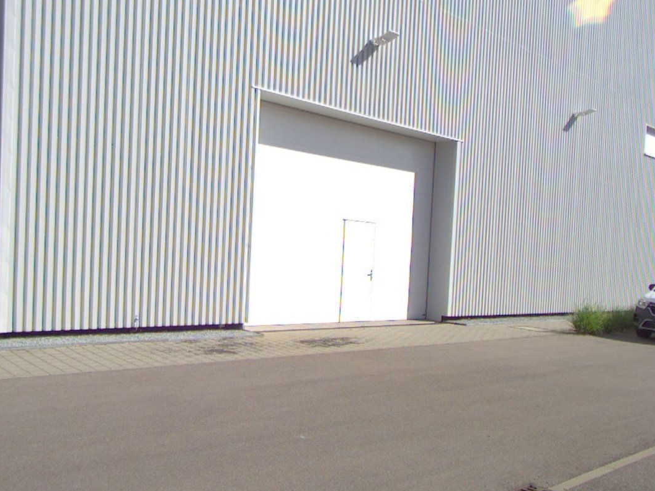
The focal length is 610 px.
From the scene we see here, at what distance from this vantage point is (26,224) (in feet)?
27.5

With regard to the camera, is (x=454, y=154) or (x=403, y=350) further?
(x=454, y=154)

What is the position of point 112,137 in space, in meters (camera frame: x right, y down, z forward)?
(-3.41, -1.66, 9.37)

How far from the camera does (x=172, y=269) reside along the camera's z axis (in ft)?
33.5

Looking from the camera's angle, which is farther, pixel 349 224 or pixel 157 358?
pixel 349 224

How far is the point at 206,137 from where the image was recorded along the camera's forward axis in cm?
1073

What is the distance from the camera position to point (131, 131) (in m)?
9.63

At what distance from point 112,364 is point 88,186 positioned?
315 cm

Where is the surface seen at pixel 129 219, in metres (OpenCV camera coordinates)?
(-3.23, -0.41, 9.62)

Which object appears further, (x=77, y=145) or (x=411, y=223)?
(x=411, y=223)

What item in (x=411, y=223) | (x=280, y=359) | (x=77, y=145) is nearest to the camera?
(x=280, y=359)

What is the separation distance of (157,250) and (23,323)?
252 centimetres

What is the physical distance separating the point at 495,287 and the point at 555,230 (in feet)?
11.9

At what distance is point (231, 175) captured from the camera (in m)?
11.1

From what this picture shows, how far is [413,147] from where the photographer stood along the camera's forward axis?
16008 mm

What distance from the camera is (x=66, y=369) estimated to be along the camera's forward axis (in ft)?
22.1

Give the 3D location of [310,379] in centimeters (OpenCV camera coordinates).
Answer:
(-22, 158, 748)

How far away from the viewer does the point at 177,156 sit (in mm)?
10236

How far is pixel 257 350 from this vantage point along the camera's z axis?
8.96m

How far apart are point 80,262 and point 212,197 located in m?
2.70

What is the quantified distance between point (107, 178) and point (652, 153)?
73.1 ft

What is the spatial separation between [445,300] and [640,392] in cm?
735

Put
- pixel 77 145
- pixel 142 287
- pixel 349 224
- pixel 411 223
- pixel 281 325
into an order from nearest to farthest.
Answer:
pixel 77 145 → pixel 142 287 → pixel 281 325 → pixel 349 224 → pixel 411 223
